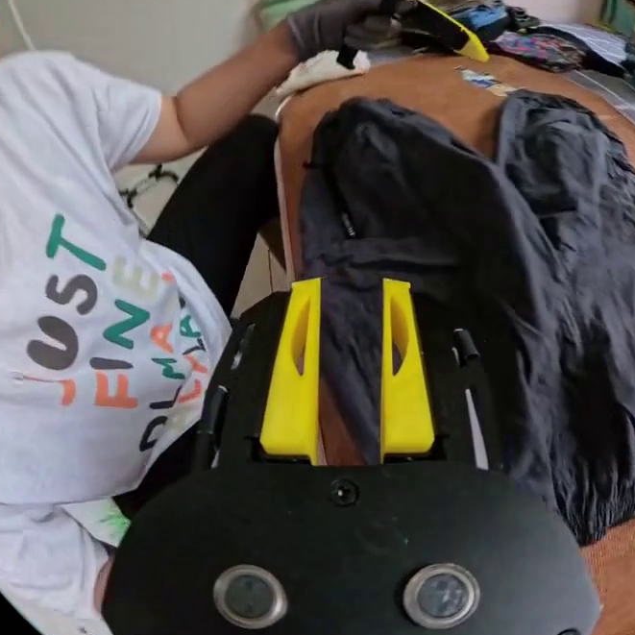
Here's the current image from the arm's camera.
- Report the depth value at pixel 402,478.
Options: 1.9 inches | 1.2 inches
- 1.9 inches
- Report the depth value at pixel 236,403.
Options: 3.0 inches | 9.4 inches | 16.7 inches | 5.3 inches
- 3.0 inches
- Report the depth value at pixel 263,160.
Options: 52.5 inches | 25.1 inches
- 25.1 inches
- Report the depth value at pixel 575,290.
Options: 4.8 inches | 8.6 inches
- 8.6 inches
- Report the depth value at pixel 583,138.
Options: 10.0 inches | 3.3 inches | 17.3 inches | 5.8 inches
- 10.0 inches
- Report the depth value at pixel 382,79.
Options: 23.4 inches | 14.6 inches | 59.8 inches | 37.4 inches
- 23.4 inches
